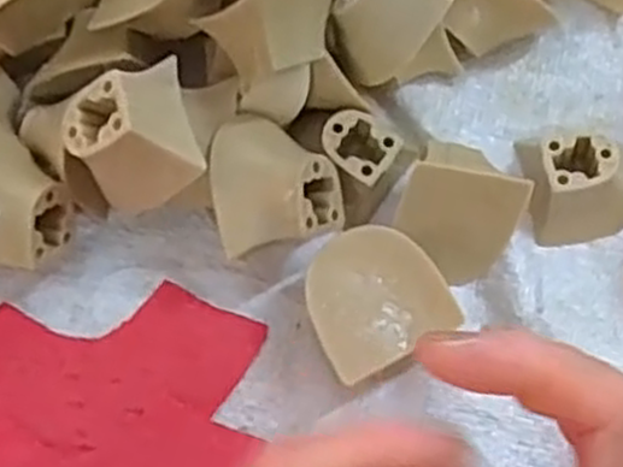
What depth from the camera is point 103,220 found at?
33.2cm

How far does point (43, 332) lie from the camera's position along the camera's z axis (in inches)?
12.30

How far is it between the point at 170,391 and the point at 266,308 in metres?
0.042

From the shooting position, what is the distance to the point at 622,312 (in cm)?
31.3

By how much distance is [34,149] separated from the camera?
31.6 cm

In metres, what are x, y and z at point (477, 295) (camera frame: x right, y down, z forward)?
(0.060, 0.022, 0.318)

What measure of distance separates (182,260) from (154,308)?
20 mm

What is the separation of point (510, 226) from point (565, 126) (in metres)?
0.058

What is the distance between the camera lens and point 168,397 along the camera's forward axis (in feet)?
1.007

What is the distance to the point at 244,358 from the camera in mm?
310

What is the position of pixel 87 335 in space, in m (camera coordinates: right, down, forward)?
(-0.074, 0.034, 0.314)

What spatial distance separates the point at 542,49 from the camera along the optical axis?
34.8cm

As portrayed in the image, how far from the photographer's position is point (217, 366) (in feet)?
1.016

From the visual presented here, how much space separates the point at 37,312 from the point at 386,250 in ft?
0.394

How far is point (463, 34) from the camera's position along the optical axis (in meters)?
0.338

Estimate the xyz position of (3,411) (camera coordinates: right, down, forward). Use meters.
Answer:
(-0.098, 0.057, 0.305)

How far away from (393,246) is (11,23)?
0.142 m
